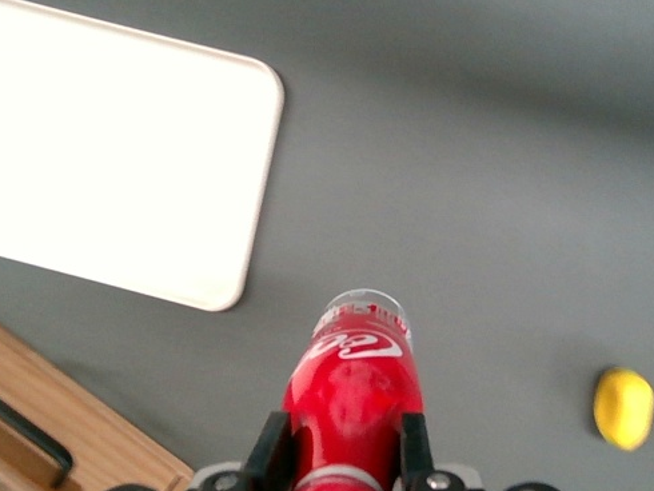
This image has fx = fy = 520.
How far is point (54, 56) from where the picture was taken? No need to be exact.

564 millimeters.

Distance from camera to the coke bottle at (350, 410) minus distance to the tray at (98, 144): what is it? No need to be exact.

-430 millimeters.

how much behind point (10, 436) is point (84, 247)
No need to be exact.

94 millimeters.

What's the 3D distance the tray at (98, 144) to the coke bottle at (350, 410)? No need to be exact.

519 millimeters.

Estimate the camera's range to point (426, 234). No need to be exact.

539 millimeters.

